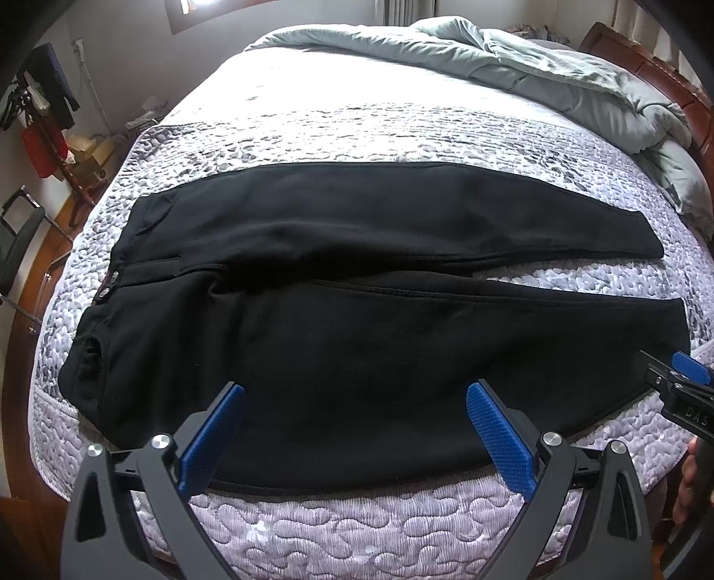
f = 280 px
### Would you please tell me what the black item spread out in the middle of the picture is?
It is a pair of black trousers.

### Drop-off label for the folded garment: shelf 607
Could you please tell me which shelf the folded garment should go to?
Shelf 607

### How much distance separates the camera from the bed at pixel column 357, row 531 (centimeters)? Leave out the unit.
15.0

### From where this photo was taken, how far away is the point at column 125, row 239 (centimeters)? Leave out the unit.
26.4

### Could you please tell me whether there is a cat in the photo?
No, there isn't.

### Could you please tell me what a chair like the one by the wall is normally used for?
It is normally used for sitting on.

### What's the distance to the point at column 471, row 175 from the camera position (centimeters)? Leave out the unit.
30.0

### how far the point at column 206, row 245 from the bed at pixel column 357, row 531
[centimeters] Leave out the unit.
29.0

